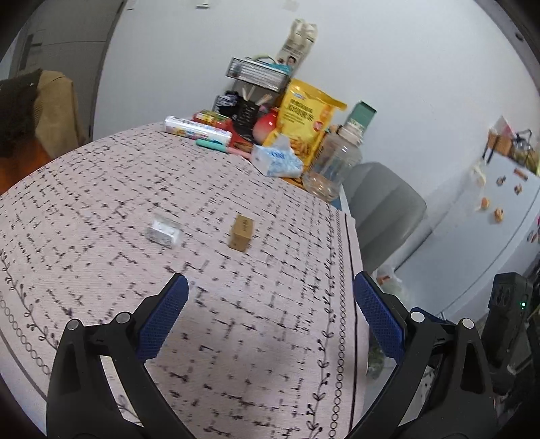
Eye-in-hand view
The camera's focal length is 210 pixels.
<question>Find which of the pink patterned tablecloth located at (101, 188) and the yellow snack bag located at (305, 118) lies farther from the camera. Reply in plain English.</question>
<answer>Ranking the pink patterned tablecloth located at (101, 188) and the yellow snack bag located at (305, 118) by depth, the farther comes out as the yellow snack bag.</answer>
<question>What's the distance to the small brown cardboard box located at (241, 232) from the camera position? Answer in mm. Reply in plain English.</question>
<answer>The small brown cardboard box located at (241, 232) appears at a camera distance of 293 mm.</answer>
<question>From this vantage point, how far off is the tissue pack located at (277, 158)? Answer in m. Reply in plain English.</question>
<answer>The tissue pack located at (277, 158) has a depth from the camera of 0.526 m.</answer>
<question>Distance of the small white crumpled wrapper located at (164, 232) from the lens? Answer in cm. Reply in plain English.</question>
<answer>From the viewpoint of this photo, the small white crumpled wrapper located at (164, 232) is 24.4 cm away.</answer>
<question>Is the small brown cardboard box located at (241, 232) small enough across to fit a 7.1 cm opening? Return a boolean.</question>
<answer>True</answer>
